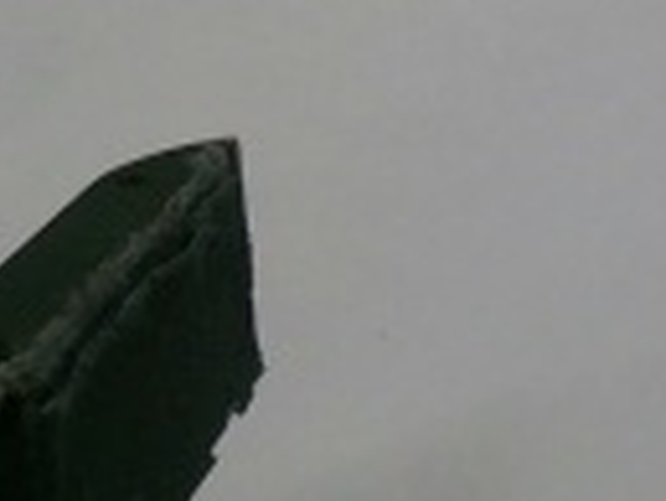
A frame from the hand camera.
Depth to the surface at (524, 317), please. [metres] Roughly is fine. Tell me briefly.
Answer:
In this image, the depth of the surface at (524, 317) is roughly 0.20 m.
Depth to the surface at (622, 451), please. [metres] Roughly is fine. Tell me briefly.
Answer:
In this image, the depth of the surface at (622, 451) is roughly 0.17 m.
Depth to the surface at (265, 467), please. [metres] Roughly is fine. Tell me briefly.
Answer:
In this image, the depth of the surface at (265, 467) is roughly 0.19 m.
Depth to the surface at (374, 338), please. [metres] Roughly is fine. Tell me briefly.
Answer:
In this image, the depth of the surface at (374, 338) is roughly 0.21 m.
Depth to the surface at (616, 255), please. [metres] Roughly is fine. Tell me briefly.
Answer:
In this image, the depth of the surface at (616, 255) is roughly 0.21 m.
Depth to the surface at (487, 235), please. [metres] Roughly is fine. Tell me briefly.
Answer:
In this image, the depth of the surface at (487, 235) is roughly 0.22 m.
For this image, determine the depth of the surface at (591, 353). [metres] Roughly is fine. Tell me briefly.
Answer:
The estimated depth of the surface at (591, 353) from the camera is 0.19 m.
